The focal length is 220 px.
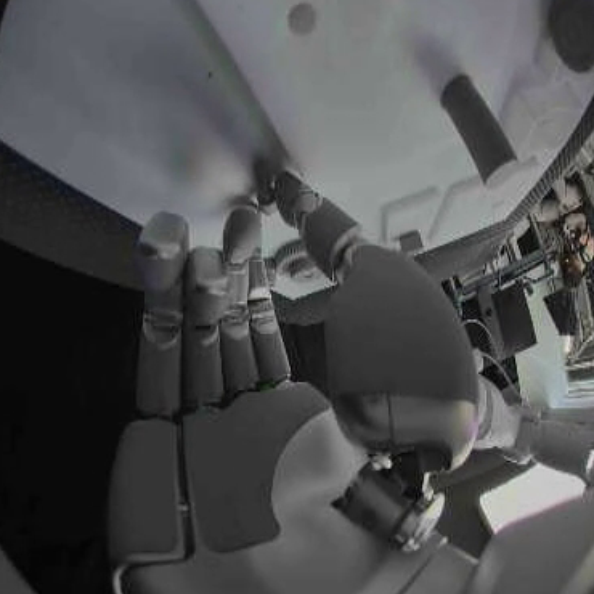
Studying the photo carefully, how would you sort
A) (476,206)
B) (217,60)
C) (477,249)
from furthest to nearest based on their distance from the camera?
(477,249), (476,206), (217,60)

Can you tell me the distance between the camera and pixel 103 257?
0.148 m

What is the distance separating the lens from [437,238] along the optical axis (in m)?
0.252

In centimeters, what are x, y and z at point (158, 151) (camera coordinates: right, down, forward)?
(-6.9, -5.5, 8.2)

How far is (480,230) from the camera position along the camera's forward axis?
271 millimetres

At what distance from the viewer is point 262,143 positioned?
0.094 m

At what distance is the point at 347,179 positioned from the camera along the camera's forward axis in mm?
114

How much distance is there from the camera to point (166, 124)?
7.1cm

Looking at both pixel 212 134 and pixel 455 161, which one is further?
pixel 455 161

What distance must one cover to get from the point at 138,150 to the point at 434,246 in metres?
0.355

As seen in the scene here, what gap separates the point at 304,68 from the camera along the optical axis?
0.055m

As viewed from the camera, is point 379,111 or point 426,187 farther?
point 426,187

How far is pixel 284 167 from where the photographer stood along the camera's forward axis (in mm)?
111

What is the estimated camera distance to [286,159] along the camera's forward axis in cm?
10.6

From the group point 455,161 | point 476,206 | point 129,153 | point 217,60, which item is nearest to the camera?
point 217,60

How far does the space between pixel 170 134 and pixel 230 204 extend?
57mm

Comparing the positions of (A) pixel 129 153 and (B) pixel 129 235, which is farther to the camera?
(B) pixel 129 235

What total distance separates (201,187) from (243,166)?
28 millimetres

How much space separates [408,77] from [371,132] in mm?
27

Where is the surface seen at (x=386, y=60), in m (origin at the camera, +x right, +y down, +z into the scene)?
(0.033, -0.066, 0.053)

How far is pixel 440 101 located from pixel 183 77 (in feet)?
0.363

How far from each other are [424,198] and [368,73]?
12.4cm

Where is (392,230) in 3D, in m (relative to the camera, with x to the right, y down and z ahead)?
(0.093, -0.050, 0.192)
